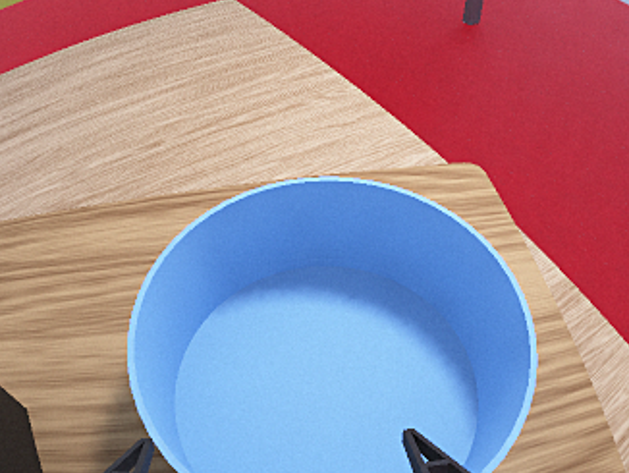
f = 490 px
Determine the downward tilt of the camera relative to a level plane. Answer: approx. 48°
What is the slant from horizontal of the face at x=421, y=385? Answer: approx. 0°
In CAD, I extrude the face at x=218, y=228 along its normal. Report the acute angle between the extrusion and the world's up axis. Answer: approx. 89°
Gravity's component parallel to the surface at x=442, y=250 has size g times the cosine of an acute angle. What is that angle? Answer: approx. 1°
